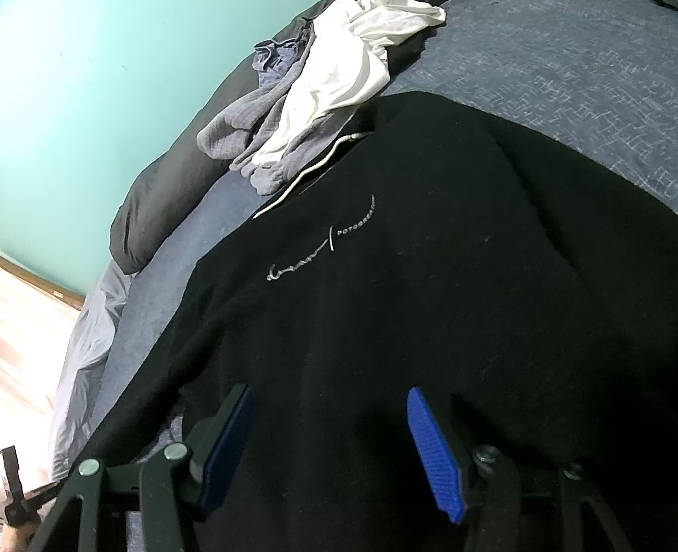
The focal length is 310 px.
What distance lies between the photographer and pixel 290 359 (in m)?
0.225

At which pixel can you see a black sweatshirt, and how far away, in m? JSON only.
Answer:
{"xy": [434, 293], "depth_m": 0.168}

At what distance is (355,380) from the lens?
0.170m

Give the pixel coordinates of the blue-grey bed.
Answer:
[587, 63]

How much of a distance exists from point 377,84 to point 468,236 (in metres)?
0.373

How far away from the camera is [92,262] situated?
4.515 feet

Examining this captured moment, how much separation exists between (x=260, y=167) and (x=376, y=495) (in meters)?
0.505

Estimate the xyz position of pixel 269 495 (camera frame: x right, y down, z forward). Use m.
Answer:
(-0.047, 0.146, 0.169)

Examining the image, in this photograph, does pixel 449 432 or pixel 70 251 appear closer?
pixel 449 432

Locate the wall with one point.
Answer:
[77, 63]

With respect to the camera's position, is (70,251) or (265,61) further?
(70,251)

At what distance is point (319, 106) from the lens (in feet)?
1.469

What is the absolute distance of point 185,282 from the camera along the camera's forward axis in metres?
0.542

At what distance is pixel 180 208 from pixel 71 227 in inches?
38.55

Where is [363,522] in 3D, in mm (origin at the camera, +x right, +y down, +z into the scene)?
(13, 117, 116)

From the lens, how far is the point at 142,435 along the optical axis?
302 millimetres

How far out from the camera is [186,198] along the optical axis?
0.849 metres

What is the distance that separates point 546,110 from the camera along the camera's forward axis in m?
0.190

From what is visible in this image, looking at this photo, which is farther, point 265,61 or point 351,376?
point 265,61

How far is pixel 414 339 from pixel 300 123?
43.3 centimetres
